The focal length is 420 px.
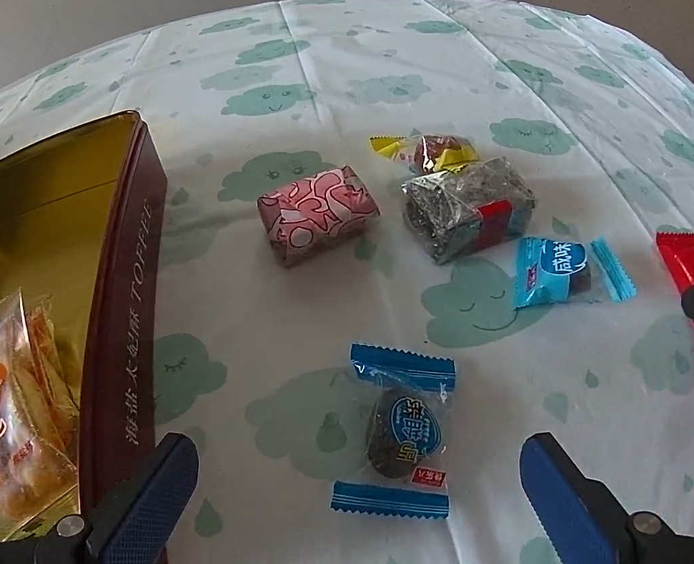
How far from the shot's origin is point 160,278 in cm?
19.2

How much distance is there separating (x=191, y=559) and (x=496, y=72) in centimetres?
40.0

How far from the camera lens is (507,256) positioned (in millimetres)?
198

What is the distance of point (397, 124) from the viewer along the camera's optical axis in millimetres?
261

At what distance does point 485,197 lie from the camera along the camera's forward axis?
0.183 m

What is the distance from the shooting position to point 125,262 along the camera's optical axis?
0.507ft

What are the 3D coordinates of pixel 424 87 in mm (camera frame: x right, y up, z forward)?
(58, 151, 294)

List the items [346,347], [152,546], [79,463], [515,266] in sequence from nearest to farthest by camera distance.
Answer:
[152,546]
[79,463]
[346,347]
[515,266]

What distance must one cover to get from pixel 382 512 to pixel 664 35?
188.9cm

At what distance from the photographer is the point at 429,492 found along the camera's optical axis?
0.444ft

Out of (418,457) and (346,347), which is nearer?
(418,457)

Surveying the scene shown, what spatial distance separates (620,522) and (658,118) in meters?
0.416

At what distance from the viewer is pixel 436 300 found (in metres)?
0.183

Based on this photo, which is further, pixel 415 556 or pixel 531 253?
pixel 531 253

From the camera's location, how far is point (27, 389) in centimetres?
11.5

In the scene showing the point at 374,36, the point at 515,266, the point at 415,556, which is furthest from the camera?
the point at 374,36

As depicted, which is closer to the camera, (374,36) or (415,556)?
(415,556)

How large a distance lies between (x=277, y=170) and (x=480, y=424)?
0.175 meters

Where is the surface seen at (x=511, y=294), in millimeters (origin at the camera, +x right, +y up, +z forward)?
(77, -5, 184)

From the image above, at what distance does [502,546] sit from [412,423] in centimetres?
6.0

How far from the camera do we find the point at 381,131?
0.842ft

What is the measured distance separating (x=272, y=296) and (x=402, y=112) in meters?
0.168

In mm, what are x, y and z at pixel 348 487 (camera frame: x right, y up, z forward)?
(0, -67, 125)
